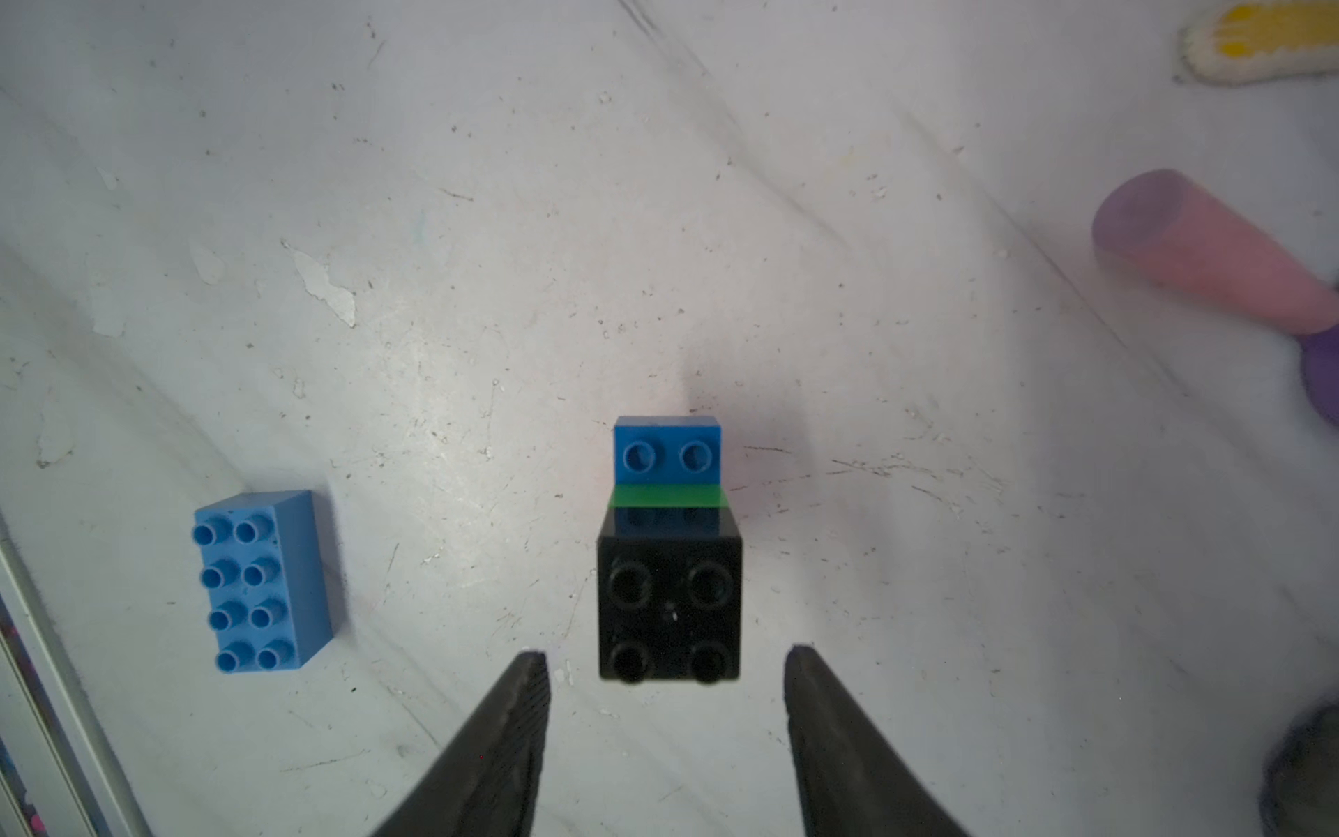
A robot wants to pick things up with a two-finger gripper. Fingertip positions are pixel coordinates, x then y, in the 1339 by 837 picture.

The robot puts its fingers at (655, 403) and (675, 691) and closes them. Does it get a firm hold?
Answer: Yes

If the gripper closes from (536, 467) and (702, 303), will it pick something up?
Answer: No

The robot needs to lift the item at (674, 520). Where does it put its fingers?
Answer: [[568, 522], [768, 525]]

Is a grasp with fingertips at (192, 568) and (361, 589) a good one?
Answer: Yes

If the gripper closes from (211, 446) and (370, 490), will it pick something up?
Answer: No

